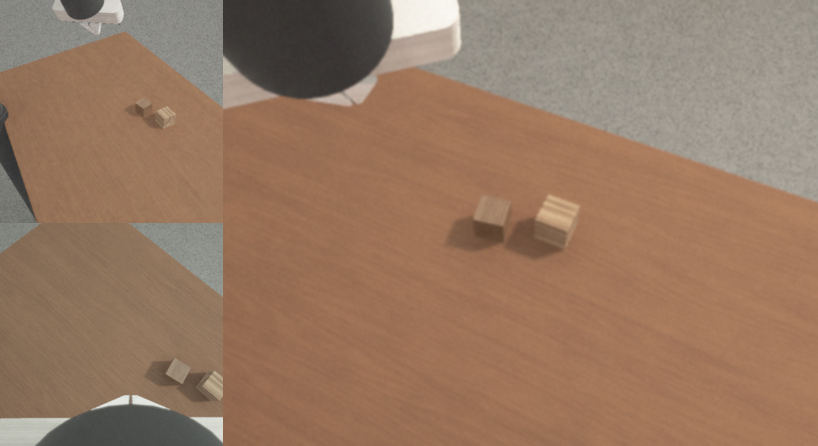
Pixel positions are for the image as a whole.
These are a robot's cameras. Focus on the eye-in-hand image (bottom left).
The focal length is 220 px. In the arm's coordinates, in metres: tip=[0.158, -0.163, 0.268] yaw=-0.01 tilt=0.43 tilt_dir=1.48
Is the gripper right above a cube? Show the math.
Cube: at (176, 371)
Where the gripper would land: (125, 400)
Error right in the picture ~ 0.087 m
Error up in the picture ~ 0.047 m
Picture right, in the arm's axes = (cos(yaw), sin(yaw)) = (cos(-0.01), sin(-0.01)) = (1.000, -0.010)
Picture up, in the arm's axes = (-sin(yaw), cos(yaw)) = (0.010, 1.000)
Move = error right * picture right + error up * picture up = 0.087 * (1.000, -0.010) + 0.047 * (0.010, 1.000) = (0.087, 0.046) m
Goal = tip + move = (0.158, -0.163) + (0.087, 0.046) = (0.245, -0.117) m
Length of the move = sqrt(0.087**2 + 0.046**2) = 0.098 m
Lined up (within 0.02 m)? 0.098 >= 0.02, so no
